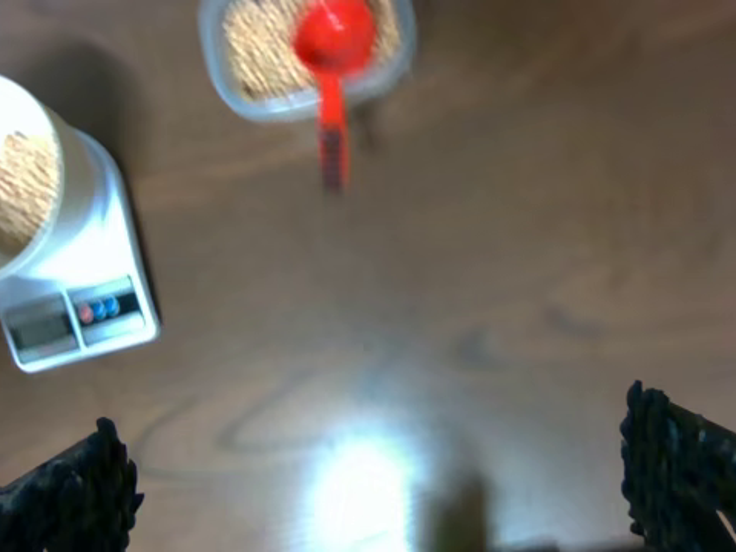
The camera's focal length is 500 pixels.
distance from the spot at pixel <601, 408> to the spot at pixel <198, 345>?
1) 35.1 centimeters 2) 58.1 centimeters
1)
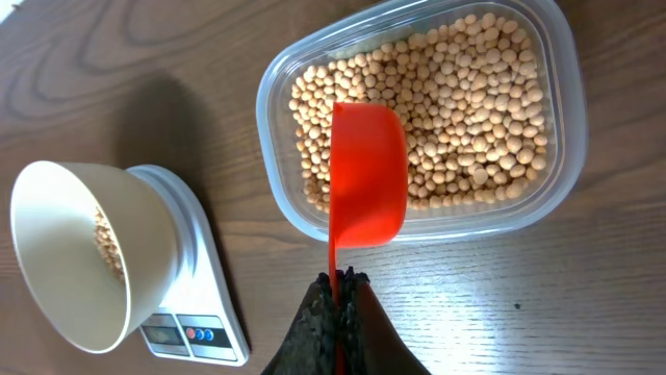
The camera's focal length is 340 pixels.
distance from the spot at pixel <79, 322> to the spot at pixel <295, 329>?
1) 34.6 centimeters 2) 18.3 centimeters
1)
